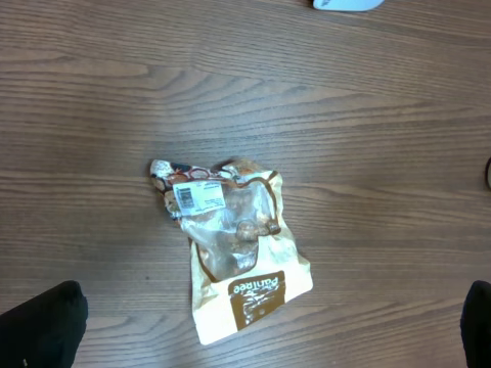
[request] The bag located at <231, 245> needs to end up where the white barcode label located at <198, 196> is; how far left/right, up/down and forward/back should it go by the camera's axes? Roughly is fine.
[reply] 3 cm left, 6 cm up, 3 cm back
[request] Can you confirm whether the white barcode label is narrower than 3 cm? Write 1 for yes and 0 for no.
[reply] 0
